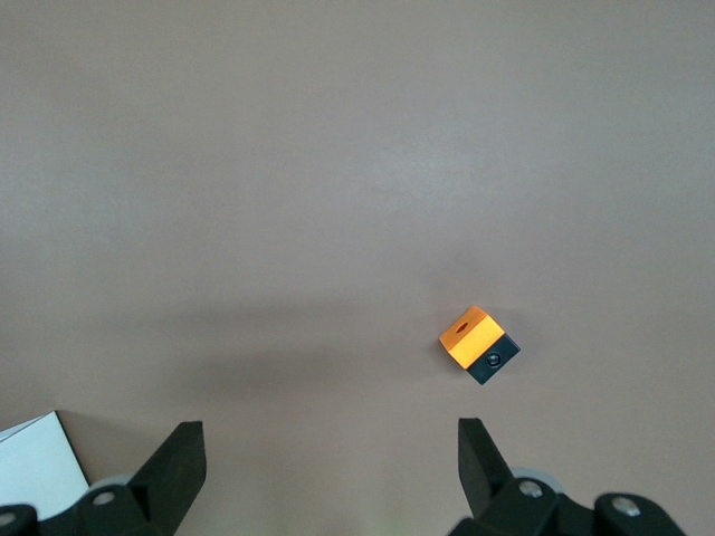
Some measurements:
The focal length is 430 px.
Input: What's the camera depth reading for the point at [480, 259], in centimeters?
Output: 62.0
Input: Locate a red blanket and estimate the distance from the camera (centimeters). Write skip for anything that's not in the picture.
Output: skip
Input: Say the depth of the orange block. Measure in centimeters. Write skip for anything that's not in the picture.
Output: 55.9
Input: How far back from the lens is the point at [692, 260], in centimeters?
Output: 61.6
